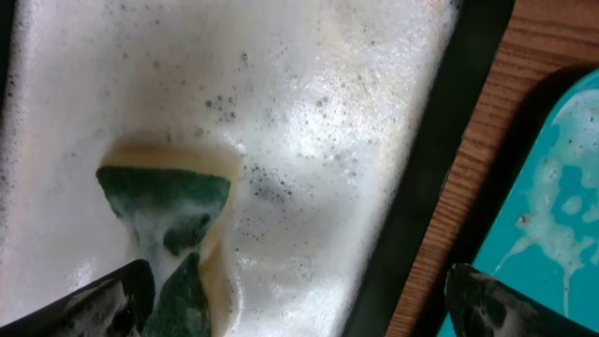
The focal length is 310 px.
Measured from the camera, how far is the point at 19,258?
0.137 meters

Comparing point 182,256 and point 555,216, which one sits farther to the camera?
point 555,216

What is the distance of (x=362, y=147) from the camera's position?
14.8cm

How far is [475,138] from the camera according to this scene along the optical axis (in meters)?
0.171

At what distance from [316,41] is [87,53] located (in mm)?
96

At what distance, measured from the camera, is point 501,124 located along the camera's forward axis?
0.172m

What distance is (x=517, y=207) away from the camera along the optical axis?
18.2 centimetres

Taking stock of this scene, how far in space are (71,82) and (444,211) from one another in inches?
7.77

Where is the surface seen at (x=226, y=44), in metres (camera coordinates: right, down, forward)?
(-0.032, -0.053, 0.130)

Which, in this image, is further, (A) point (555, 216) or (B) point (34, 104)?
(A) point (555, 216)

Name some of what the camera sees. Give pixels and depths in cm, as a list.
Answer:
- green sponge (168,202): 12.1 cm
- black-rimmed tray (440,178): 13.0 cm

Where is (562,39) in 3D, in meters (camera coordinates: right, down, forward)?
(0.144, -0.071, 0.165)

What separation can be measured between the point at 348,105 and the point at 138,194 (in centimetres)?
9.8

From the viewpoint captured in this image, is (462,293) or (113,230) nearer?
(462,293)

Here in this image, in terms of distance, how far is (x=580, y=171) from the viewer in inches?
7.18

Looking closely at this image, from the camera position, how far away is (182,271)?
125mm

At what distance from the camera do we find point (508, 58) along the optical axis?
6.43 inches

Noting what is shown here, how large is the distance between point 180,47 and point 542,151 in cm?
20.1
